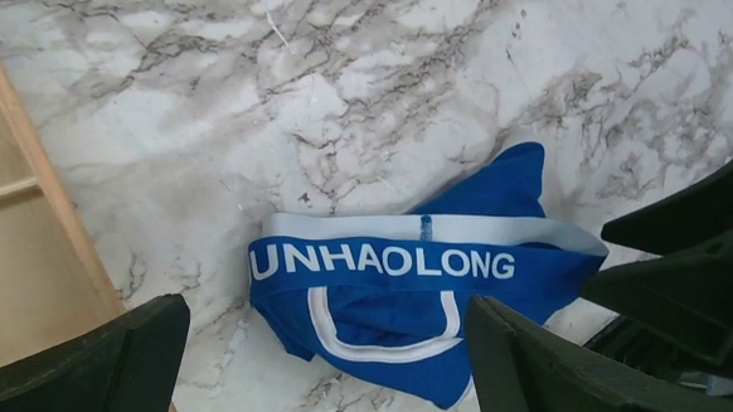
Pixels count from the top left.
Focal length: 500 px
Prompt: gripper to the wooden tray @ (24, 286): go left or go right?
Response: left

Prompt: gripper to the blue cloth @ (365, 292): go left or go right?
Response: right

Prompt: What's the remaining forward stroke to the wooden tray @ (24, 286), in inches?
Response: 1.7 in

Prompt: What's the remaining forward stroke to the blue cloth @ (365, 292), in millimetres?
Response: 68 mm

